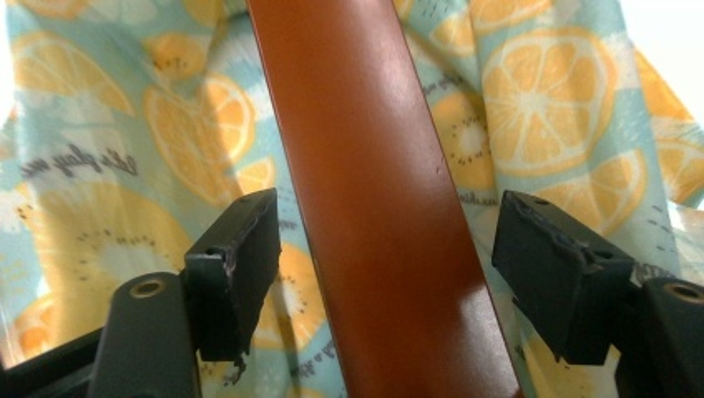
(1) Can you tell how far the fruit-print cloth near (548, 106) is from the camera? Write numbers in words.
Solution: twelve centimetres
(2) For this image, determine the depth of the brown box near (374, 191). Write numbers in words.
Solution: eleven centimetres
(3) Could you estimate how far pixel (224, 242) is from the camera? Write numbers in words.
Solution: seven centimetres
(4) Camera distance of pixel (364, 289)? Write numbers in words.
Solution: eleven centimetres
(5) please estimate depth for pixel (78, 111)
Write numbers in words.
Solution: nine centimetres
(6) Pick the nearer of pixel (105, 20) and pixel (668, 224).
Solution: pixel (668, 224)
